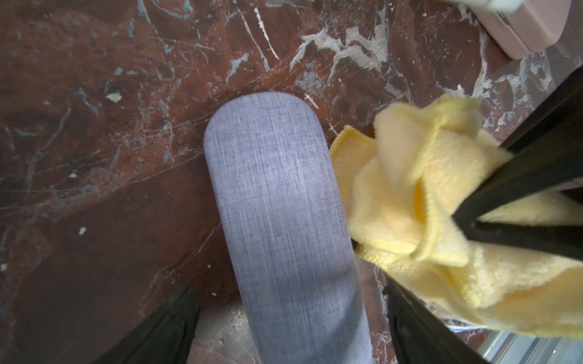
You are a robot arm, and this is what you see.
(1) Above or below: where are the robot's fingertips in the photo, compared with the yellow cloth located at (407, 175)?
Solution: below
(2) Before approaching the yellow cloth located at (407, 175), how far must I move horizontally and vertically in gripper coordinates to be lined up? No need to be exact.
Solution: 5cm right / 5cm up
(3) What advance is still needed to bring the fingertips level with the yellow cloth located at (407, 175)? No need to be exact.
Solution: 2cm
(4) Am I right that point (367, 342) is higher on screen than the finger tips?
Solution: no
